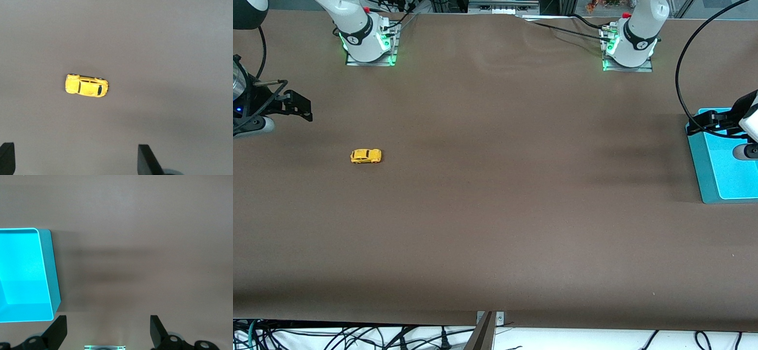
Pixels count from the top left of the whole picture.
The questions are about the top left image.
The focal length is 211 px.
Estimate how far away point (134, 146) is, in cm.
57.3
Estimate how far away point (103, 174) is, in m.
0.60
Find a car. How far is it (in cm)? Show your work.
Location: (87, 86)
Opposite edges: (64, 82), (108, 89)
Size in the image = √((108 − 64)² + (89 − 82)²) = 45 px
Actual size ≈ 10.8 cm
Depth = focal length × actual size ÷ size in the image = 211 × 10.8 ÷ 45 = 50.6 cm
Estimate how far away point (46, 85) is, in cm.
54.5
